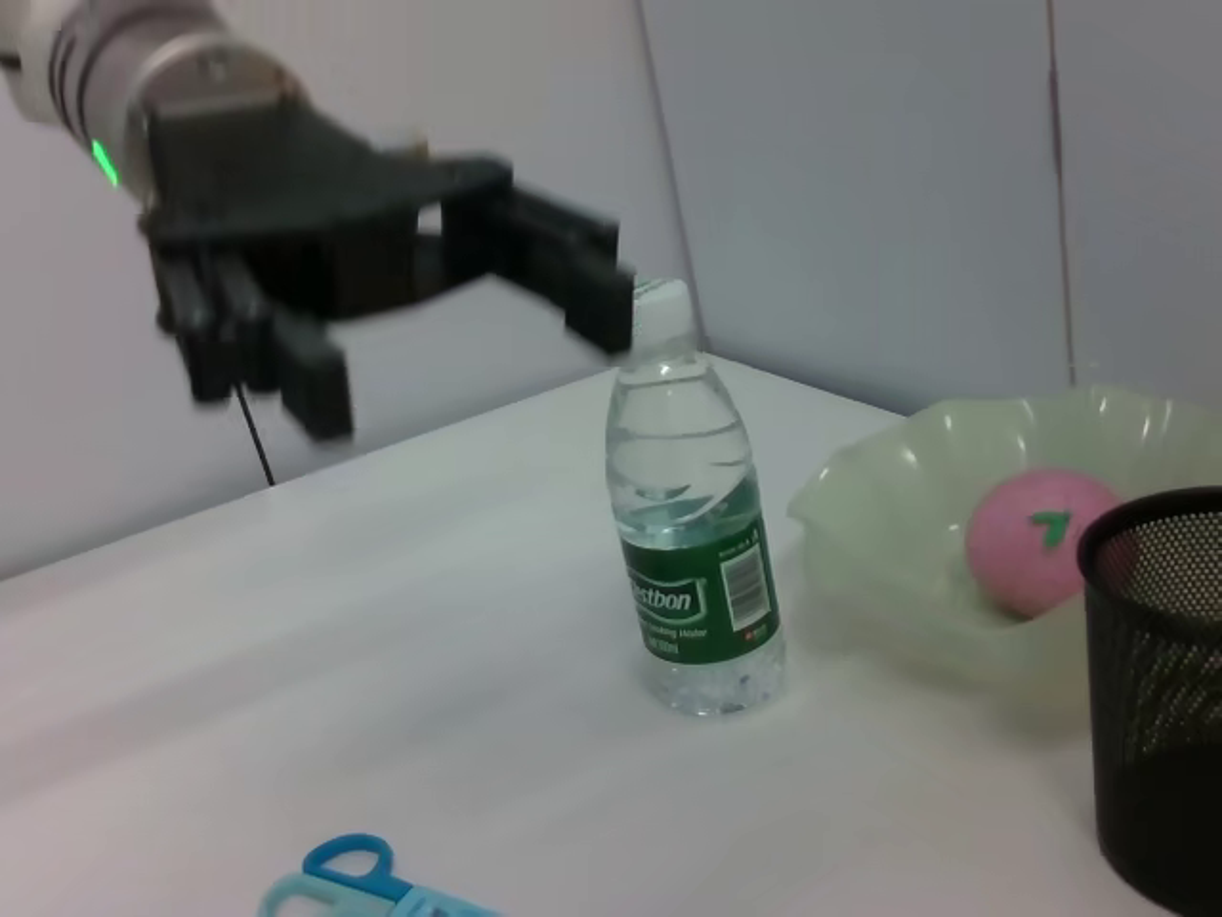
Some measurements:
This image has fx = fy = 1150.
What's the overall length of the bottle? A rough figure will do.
Best guess, 178 mm.
